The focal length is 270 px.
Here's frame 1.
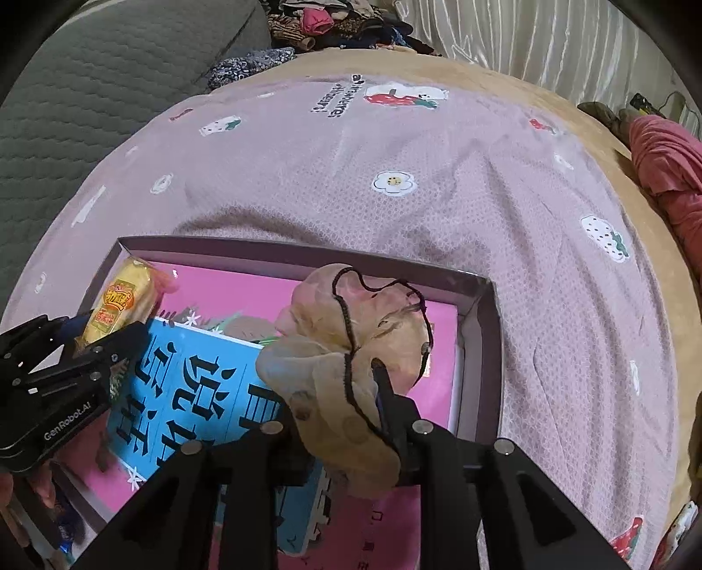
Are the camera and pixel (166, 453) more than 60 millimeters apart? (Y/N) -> Y
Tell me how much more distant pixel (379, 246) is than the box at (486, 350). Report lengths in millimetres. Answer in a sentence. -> The extra depth of pixel (379, 246) over the box at (486, 350) is 49 millimeters.
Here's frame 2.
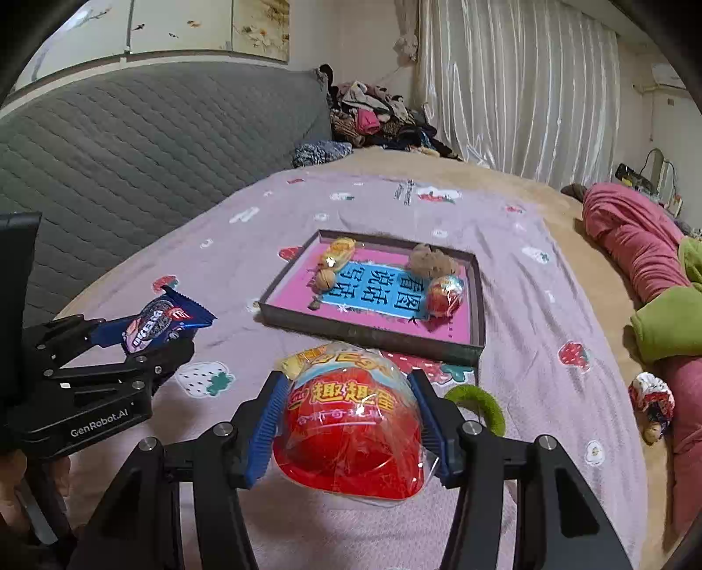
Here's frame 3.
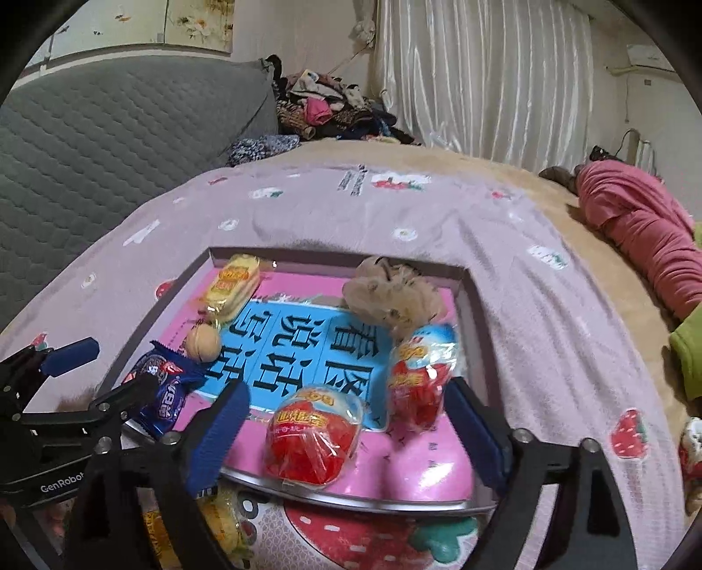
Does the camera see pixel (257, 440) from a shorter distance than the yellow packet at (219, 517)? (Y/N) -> N
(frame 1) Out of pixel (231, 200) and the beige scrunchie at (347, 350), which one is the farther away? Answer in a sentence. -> Of pixel (231, 200) and the beige scrunchie at (347, 350), the one farther from the camera is pixel (231, 200).
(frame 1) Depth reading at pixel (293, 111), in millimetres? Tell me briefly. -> Pixel (293, 111) has a depth from the camera of 311 millimeters.
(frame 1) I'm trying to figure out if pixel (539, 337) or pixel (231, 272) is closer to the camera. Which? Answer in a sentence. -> Of pixel (539, 337) and pixel (231, 272), the camera is closer to pixel (539, 337).
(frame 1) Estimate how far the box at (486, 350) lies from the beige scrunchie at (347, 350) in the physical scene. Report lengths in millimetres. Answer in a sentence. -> The vector from the beige scrunchie at (347, 350) to the box at (486, 350) has a length of 78 millimeters.
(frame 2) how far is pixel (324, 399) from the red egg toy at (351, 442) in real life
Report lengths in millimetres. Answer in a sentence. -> The distance from the red egg toy at (351, 442) to pixel (324, 399) is 17 millimeters.
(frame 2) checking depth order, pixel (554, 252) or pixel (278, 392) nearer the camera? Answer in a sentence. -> Of pixel (554, 252) and pixel (278, 392), the camera is closer to pixel (278, 392).
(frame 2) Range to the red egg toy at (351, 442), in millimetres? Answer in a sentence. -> The scene depth at the red egg toy at (351, 442) is 74 millimeters.
